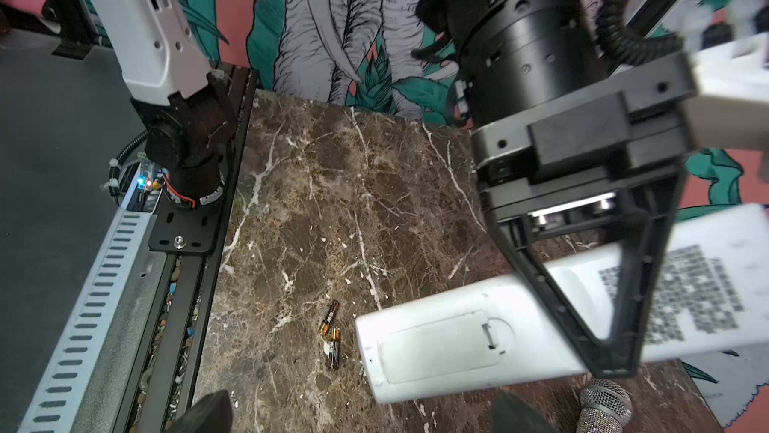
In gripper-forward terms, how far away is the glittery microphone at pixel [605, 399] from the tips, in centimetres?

16.6 centimetres in the pointing direction.

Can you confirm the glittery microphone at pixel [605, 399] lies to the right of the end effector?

Yes

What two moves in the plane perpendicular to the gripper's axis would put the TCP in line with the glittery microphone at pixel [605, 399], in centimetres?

Shift 30.1 centimetres right and 22.2 centimetres down.

